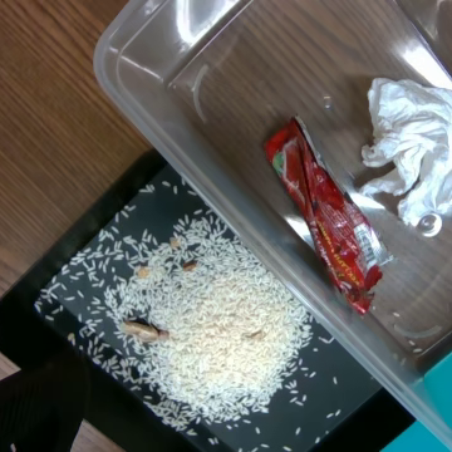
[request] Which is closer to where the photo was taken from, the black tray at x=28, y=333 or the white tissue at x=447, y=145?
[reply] That's the white tissue.
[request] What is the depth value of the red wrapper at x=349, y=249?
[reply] Maybe 0.29 m.
